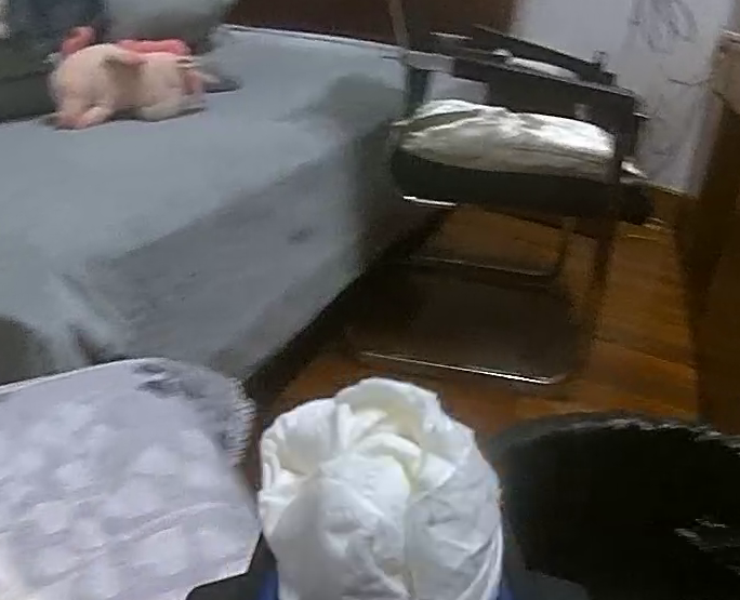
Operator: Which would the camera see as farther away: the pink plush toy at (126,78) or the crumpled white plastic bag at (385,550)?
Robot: The pink plush toy
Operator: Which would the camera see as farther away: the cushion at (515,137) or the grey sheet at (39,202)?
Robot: The cushion
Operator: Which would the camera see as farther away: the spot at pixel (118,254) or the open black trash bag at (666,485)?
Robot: The spot at pixel (118,254)
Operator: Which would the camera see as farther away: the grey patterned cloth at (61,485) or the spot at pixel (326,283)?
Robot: The spot at pixel (326,283)
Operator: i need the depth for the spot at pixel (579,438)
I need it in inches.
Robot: 15.1 inches
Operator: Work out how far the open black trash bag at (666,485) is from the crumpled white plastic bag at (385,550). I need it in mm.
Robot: 366 millimetres
